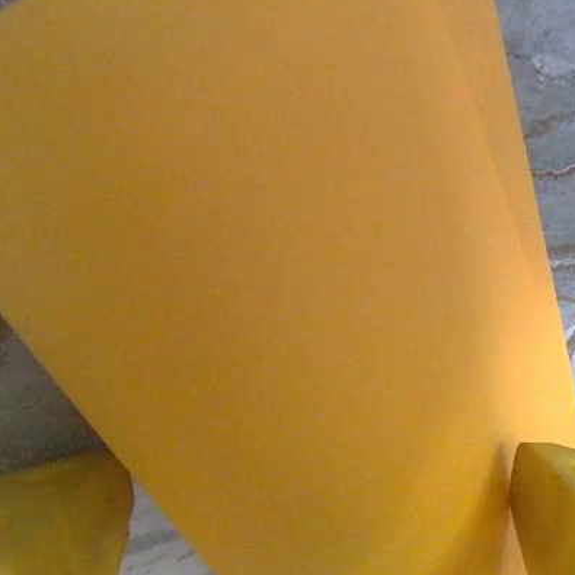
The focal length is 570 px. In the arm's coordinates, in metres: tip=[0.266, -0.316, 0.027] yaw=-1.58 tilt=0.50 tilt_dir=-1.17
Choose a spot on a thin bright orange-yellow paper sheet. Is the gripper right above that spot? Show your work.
Thin bright orange-yellow paper sheet: at (224, 166)
Spot straight below the gripper: (316, 477)
Offset right in the image ≈ -0.012 m
Offset up in the image ≈ 0.050 m
Image right, in the arm's axes = (cos(yaw), sin(yaw)) = (cos(-1.58), sin(-1.58)) = (-0.009, -1.000)
Image up, in the arm's axes = (-sin(yaw), cos(yaw)) = (1.000, -0.009)
Move = offset right × image right + offset up × image up = -0.012 × (-0.009, -1.000) + 0.050 × (1.000, -0.009) = (0.050, 0.012) m
Goal = tip + move = (0.266, -0.316) + (0.050, 0.012) = (0.316, -0.304) m
Distance to move = √(0.050² + 0.012²) = 0.051 m
Lined up (within 0.02 m)? 0.051 ≥ 0.02, so no
